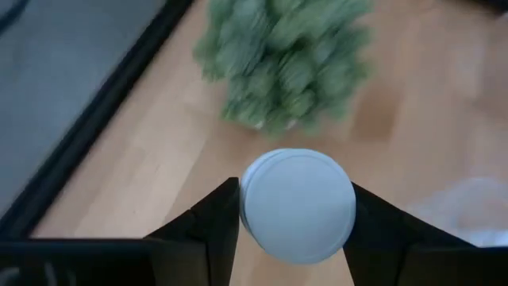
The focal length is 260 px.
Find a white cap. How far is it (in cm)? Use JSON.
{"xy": [254, 198], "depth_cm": 8.5}
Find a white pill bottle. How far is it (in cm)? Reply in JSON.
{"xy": [298, 204], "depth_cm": 8.4}
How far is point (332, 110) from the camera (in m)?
0.192
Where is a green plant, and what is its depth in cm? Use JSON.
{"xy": [286, 71], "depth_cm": 17.4}
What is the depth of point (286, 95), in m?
0.186
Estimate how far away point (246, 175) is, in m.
0.095
